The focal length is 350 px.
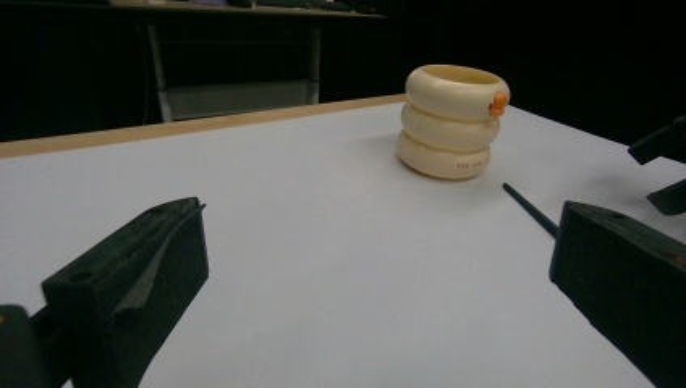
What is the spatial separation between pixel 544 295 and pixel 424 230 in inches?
3.77

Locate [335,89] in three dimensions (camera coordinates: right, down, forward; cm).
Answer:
(-4.4, -59.1, 197.8)

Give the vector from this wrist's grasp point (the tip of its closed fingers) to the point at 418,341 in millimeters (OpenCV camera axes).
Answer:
(33, 76, 84)

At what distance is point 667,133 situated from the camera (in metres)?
0.338

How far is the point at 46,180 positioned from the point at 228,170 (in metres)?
0.153

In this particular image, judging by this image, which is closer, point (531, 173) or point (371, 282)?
point (371, 282)

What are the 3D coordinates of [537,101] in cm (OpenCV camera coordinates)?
(42.8, -20.7, 76.9)

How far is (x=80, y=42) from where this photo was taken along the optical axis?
1.259 m

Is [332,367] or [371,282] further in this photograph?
[371,282]

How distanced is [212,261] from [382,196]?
0.533 feet

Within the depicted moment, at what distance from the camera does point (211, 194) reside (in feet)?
1.011

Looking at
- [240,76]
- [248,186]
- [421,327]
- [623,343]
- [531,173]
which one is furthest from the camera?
[240,76]

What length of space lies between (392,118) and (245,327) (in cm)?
40.2

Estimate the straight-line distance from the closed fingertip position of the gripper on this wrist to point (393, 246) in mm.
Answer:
161

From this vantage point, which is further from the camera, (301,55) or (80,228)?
(301,55)

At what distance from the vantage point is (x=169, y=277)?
71mm

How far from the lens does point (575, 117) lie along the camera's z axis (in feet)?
2.284

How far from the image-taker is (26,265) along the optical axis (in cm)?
21.9

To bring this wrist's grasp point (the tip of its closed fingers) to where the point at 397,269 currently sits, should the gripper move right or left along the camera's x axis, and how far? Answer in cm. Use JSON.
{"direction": "right", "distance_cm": 2.8}

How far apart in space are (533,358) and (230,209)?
0.778ft

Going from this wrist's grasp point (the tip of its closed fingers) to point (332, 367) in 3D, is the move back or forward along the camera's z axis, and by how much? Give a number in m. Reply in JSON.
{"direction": "forward", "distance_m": 0.066}

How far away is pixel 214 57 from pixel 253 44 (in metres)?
0.196

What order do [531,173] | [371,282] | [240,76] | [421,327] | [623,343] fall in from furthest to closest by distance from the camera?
[240,76]
[531,173]
[371,282]
[421,327]
[623,343]

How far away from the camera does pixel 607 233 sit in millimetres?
74

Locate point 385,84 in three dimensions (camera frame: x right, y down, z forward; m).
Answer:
(0.250, -0.649, 2.073)

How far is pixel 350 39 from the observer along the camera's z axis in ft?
6.179

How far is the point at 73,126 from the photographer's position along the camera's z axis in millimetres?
1408
